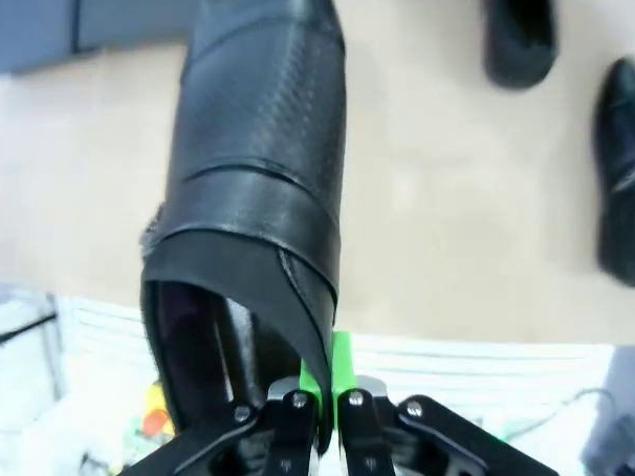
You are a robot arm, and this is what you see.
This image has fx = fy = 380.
1. How far off is the glossy black shoe at (263, 167) from whoever took this picture?
0.112 meters
2. Give the depth of the stand at (82, 21) relative to the camera.
0.340 meters
3. What's the camera's distance to the spot at (40, 63)?
0.365 meters
